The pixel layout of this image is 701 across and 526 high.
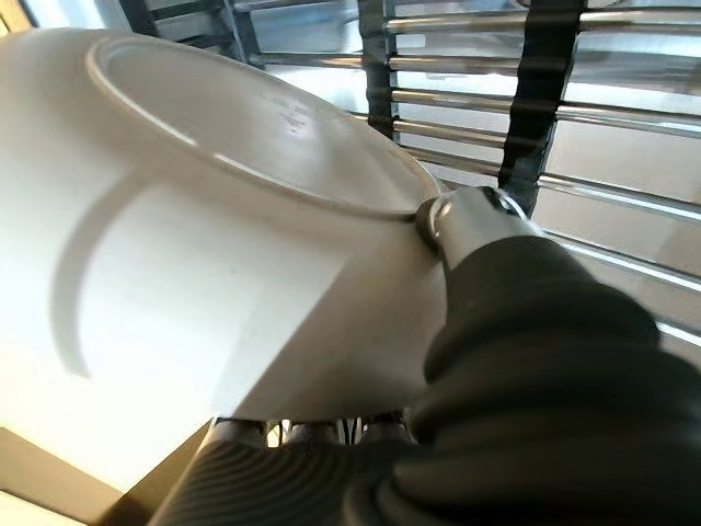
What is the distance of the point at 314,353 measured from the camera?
82mm

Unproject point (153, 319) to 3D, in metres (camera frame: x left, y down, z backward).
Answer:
(0.042, 0.011, -0.073)

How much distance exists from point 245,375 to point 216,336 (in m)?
0.011

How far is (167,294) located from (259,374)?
27mm

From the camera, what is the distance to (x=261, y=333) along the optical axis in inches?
3.08

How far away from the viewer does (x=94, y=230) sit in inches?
2.80

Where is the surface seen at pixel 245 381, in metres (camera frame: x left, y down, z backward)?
(0.023, 0.026, -0.078)

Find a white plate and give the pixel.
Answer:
(186, 230)

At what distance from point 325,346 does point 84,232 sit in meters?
0.058

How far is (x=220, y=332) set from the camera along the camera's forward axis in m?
0.076

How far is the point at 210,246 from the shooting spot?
7.6 cm

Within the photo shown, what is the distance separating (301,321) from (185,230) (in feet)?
0.109

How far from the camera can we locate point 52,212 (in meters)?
0.070

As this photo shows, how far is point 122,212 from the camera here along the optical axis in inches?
2.86

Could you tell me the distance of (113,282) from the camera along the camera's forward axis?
0.235 ft
